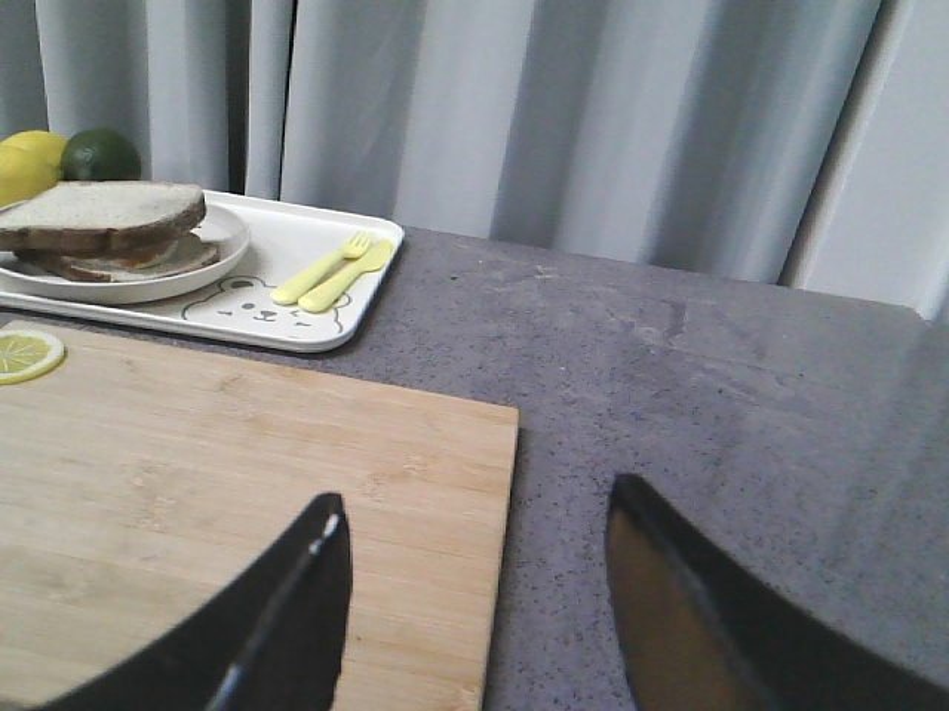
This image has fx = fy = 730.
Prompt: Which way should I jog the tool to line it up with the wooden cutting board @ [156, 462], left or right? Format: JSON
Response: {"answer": "left"}

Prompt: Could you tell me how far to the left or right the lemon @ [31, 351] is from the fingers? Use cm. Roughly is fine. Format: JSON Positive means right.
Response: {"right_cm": -26}

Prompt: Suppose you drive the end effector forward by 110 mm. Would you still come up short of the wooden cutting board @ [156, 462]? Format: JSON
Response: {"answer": true}

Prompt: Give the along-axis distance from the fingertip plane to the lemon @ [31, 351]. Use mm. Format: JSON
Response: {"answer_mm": 302}

